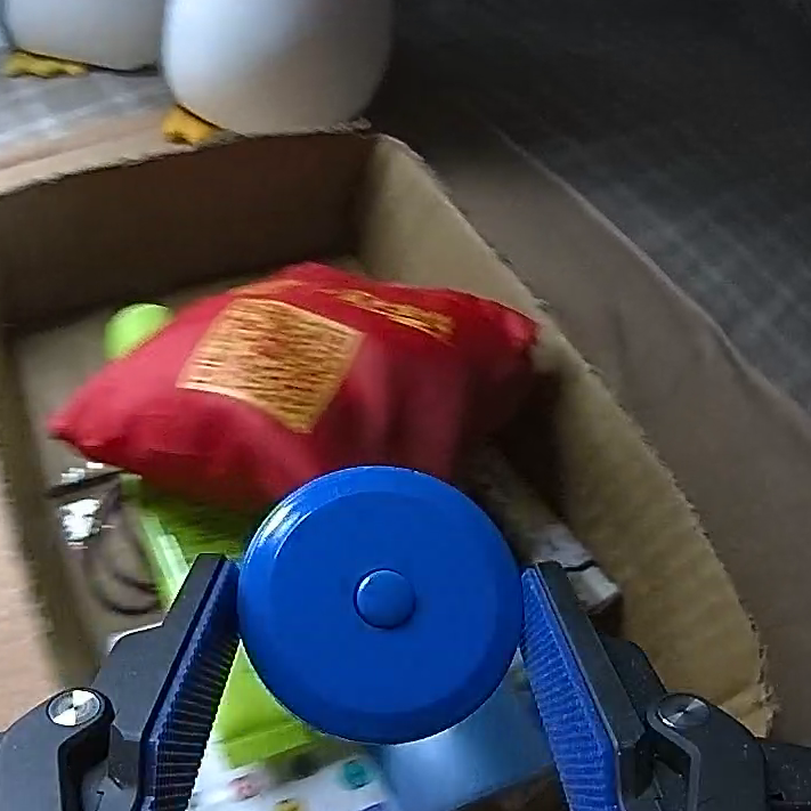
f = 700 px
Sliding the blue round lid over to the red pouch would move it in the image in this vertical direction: up.
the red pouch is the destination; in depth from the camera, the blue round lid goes farther
